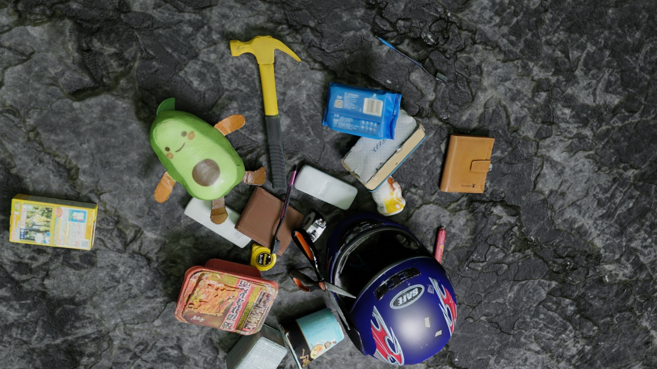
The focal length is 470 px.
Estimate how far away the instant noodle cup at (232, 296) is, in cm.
97.3
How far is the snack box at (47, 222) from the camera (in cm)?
88.6
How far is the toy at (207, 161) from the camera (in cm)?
88.6
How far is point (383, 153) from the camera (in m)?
0.926
